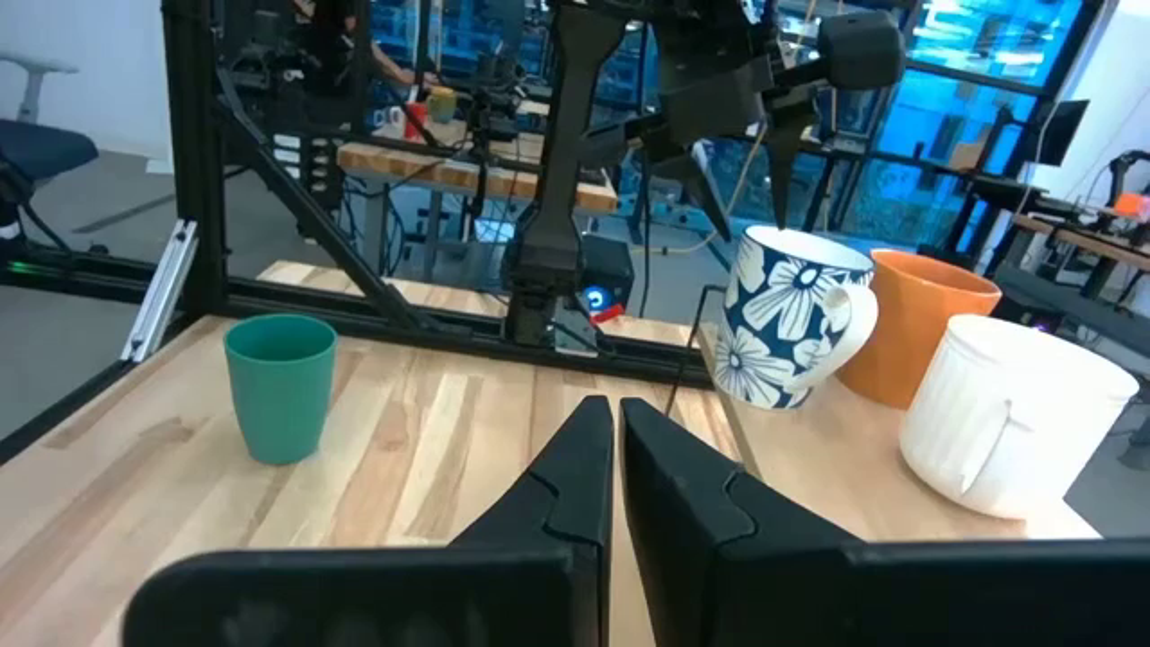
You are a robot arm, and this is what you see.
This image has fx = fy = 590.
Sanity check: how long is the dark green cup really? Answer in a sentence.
The length of the dark green cup is about 0.117m.
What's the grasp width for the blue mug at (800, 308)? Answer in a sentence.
The physical width of the blue mug at (800, 308) comes out to 0.088m.
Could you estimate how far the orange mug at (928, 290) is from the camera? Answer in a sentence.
The range from the camera to the orange mug at (928, 290) is 0.385m.
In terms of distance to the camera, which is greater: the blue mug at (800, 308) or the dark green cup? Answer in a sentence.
Between the blue mug at (800, 308) and the dark green cup, the more distant from the lens is the dark green cup.
